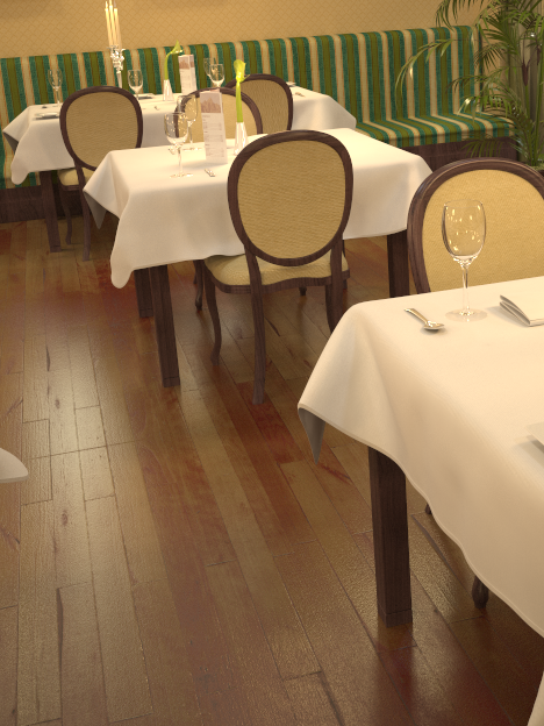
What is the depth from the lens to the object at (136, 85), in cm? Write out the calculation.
Opposite edges: (133, 69), (136, 98)
True size across the view ≈ 17.3 cm
Size in the image = √((136 - 133)² + (98 - 69)²) = 29 px
Focal length ≈ 1030 px
Distance = focal length × true size / size in the image = 1030 × 17.3 / 29 = 614.4 cm
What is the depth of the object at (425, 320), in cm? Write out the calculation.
Opposite edges: (405, 309), (442, 329)
True size across the view ≈ 8.4 cm
Size in the image = √((442 - 405)² + (329 - 309)²) = 42 px
Distance = focal length × true size / size in the image = 1030 × 8.4 / 42 = 206.0 cm
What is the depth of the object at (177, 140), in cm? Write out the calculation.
Opposite edges: (177, 106), (181, 177)
True size across the view ≈ 26.0 cm
Size in the image = √((181 - 177)² + (177 - 106)²) = 71 px
Distance = focal length × true size / size in the image = 1030 × 26.0 / 71 = 377.2 cm
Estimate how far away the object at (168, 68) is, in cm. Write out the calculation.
Opposite edges: (177, 40), (163, 97)
True size across the view ≈ 36.5 cm
Size in the image = √((177 - 163)² + (97 - 40)²) = 59 px
Distance = focal length × true size / size in the image = 1030 × 36.5 / 59 = 637.2 cm
